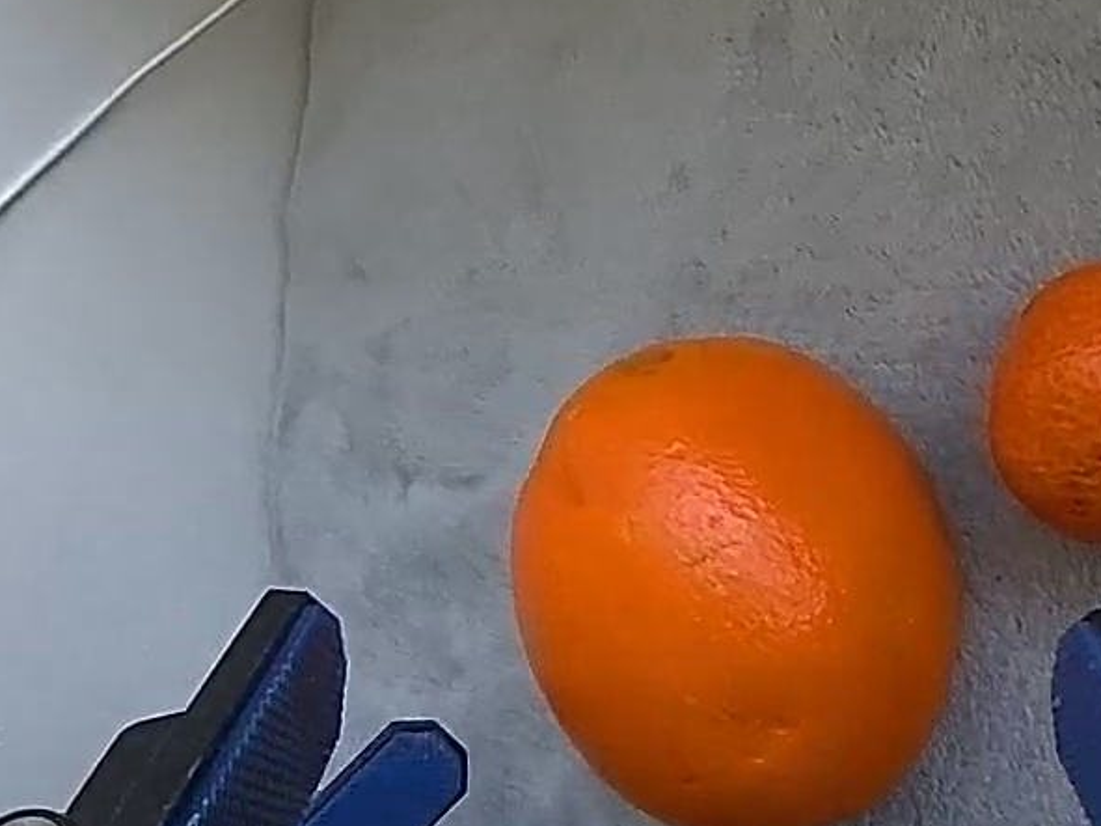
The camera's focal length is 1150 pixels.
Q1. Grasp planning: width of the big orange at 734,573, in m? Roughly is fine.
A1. Roughly 0.06 metres

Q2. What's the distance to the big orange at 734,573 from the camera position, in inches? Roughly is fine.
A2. Roughly 6 inches

